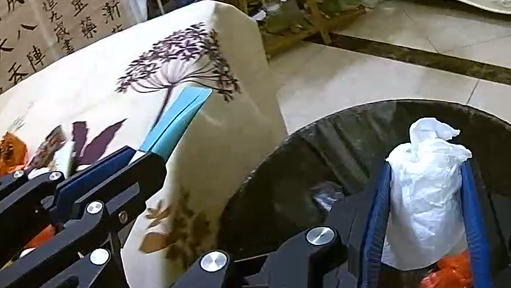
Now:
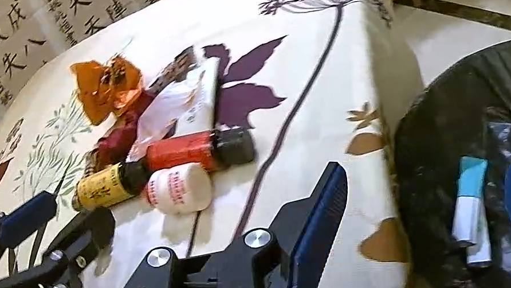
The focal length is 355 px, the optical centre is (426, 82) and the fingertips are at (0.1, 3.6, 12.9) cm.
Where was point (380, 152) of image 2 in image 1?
[164, 251]
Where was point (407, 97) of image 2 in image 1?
[244, 170]
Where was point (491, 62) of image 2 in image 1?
[325, 135]
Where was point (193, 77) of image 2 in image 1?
[56, 158]
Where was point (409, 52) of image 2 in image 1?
[264, 114]
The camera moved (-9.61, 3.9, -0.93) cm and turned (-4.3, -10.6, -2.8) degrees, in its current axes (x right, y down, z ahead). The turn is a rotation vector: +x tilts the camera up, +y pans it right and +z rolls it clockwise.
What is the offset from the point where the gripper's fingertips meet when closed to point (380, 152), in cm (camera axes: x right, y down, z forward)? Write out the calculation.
Same point in image 1: (164, 251)
Lens distortion: too large to triangulate
Estimated depth ≈ 17.4 cm
Right of the camera = (x - centre x) × depth / focal length = (380 - 426) × 17.4 / 355 = -2.3 cm
Down from the camera = (y - centre y) × depth / focal length = (152 - 82) × 17.4 / 355 = 3.4 cm
From the fingertips = (right, down, depth) - fingertips = (-2.3, 3.4, 17.4) - (0.1, 3.6, 12.9) = (-2.4, -0.2, 4.5) cm
Would closing now pinch that exact spot? no
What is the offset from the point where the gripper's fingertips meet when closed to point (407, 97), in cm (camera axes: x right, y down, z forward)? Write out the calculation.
Same point in image 1: (244, 170)
Lens distortion: too large to triangulate
Estimated depth ≈ 32.0 cm
Right of the camera = (x - centre x) × depth / focal length = (407 - 426) × 32.0 / 355 = -1.7 cm
Down from the camera = (y - centre y) × depth / focal length = (97 - 82) × 32.0 / 355 = 1.4 cm
From the fingertips = (right, down, depth) - fingertips = (-1.7, 1.4, 32.0) - (0.1, 3.6, 12.9) = (-1.8, -2.2, 19.1) cm
Would closing now pinch that exact spot? no
